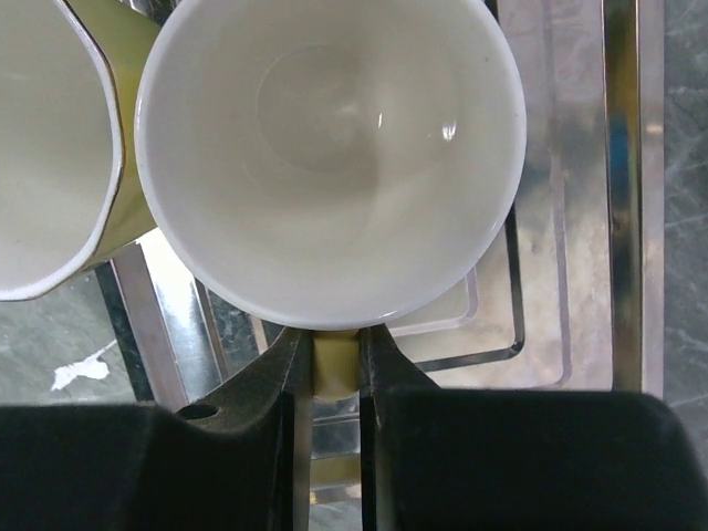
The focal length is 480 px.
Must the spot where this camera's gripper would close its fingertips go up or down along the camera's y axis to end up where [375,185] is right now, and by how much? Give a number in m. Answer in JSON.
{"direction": "up", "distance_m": 0.043}

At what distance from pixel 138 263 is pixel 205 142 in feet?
0.44

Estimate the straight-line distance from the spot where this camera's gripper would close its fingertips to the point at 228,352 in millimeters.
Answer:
114

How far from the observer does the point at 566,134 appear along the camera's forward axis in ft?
0.70

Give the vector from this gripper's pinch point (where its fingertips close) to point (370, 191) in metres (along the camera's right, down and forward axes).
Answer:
(0.008, -0.041, 0.001)

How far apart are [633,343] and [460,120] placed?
0.18 meters

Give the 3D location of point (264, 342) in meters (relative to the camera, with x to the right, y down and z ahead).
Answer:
(-0.045, 0.038, 0.241)

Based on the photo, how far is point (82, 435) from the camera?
0.03 m

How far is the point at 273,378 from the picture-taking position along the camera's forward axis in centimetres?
9.1

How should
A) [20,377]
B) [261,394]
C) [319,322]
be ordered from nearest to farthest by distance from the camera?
[261,394]
[319,322]
[20,377]

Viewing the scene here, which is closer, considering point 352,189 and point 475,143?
point 475,143

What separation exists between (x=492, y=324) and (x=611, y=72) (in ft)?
0.41

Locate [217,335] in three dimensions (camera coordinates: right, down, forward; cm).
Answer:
(-6.8, 3.5, 24.0)

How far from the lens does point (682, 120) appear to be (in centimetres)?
21.1

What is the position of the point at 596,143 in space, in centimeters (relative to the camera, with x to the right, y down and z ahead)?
(10.9, -5.5, 21.3)

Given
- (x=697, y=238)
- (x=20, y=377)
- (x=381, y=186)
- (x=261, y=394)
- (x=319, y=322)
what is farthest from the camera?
(x=20, y=377)

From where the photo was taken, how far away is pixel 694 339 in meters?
0.24

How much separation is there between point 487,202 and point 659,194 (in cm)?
14.6

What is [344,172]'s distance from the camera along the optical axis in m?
0.15

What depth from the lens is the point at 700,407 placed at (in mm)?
250

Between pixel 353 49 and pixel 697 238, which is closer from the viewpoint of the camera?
pixel 353 49

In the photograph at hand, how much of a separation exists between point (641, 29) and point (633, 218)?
0.262 ft

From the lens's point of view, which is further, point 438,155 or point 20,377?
point 20,377

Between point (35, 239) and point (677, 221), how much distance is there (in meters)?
0.26

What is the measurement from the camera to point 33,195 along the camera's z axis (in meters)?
0.16

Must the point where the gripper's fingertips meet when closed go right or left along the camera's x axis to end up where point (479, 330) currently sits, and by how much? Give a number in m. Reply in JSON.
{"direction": "right", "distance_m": 0.066}

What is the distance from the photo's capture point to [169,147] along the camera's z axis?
0.10 meters
